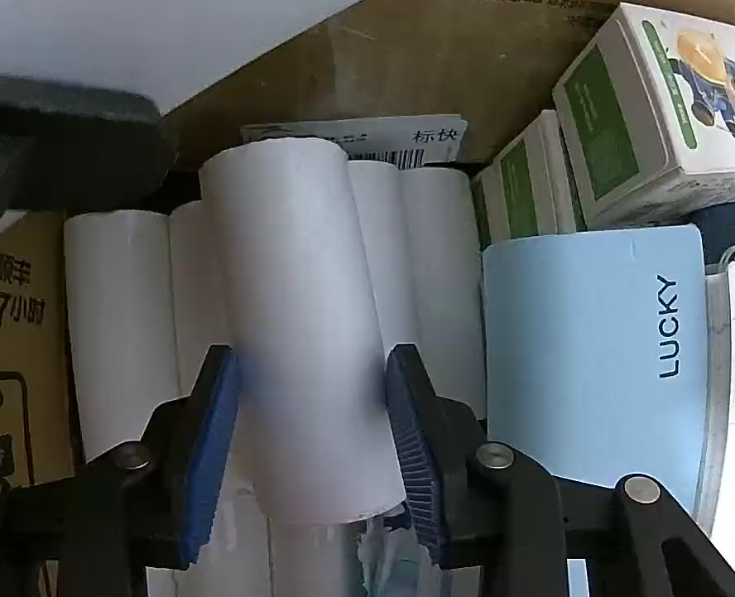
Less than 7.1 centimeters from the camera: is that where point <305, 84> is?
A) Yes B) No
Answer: B) No
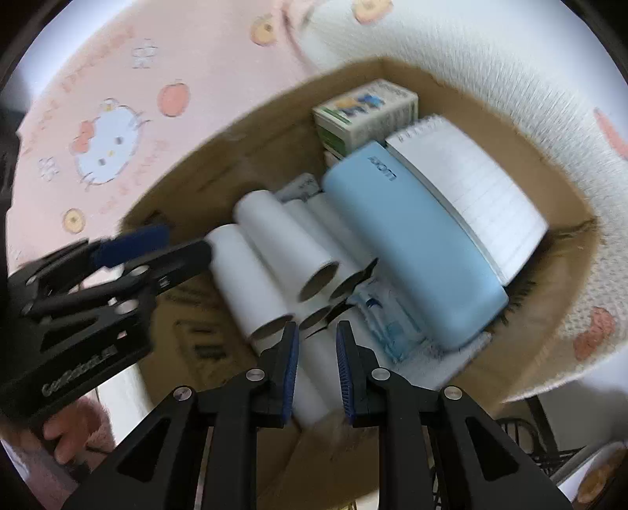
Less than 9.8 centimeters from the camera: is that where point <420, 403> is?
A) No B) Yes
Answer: B) Yes
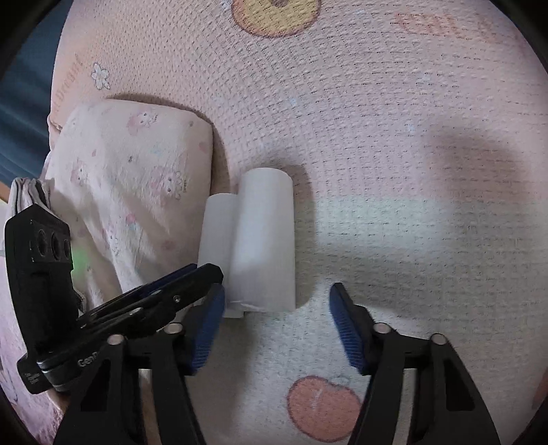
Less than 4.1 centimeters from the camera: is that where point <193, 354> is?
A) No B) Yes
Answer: A) No
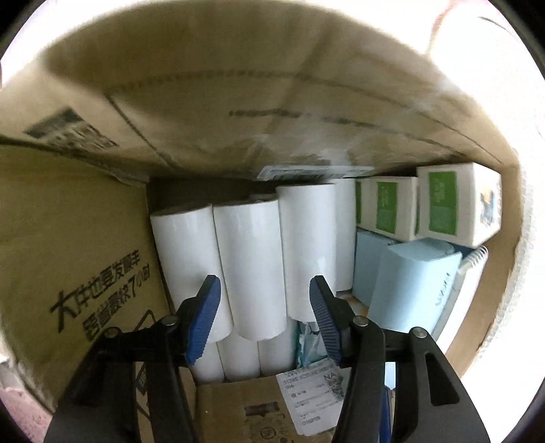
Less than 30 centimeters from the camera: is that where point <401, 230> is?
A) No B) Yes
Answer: B) Yes
